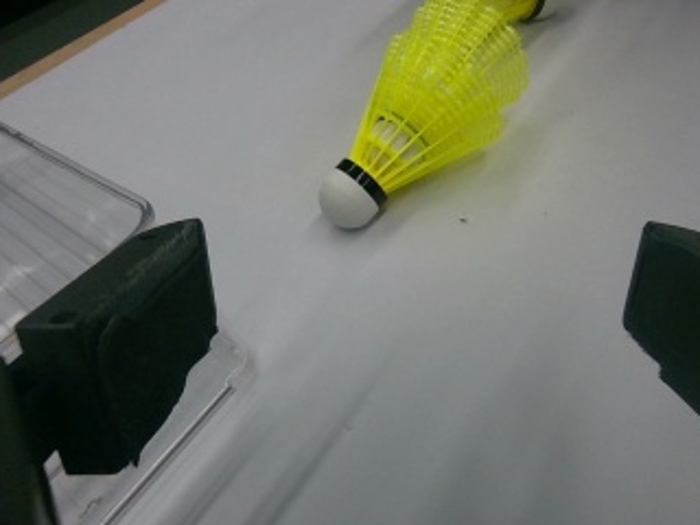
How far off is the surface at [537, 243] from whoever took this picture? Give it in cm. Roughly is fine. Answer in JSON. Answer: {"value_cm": 19}
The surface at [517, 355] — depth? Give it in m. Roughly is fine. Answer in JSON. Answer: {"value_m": 0.16}
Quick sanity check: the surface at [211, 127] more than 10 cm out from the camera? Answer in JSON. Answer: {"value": true}
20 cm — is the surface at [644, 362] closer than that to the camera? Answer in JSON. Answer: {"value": true}
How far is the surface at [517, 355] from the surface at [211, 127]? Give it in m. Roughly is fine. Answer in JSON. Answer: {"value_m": 0.23}
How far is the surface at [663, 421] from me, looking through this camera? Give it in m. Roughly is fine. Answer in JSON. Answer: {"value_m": 0.13}
